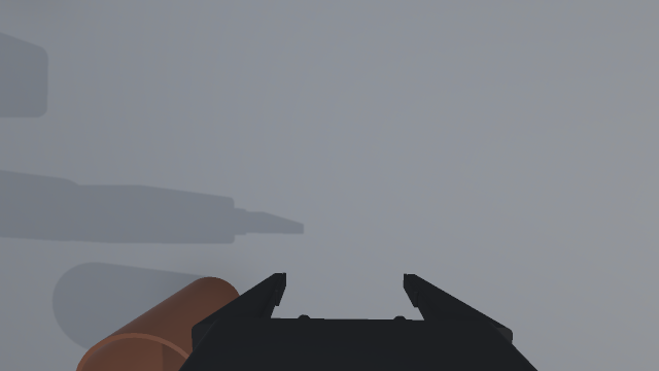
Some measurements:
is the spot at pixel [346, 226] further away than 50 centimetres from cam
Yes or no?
No.
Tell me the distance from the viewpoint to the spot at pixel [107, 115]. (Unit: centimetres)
~21.6 centimetres.
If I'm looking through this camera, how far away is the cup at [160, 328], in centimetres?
~15.3 centimetres.
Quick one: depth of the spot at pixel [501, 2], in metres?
~0.199 metres.
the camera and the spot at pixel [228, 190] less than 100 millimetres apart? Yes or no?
No.
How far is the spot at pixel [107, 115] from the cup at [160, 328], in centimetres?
~18.1 centimetres.
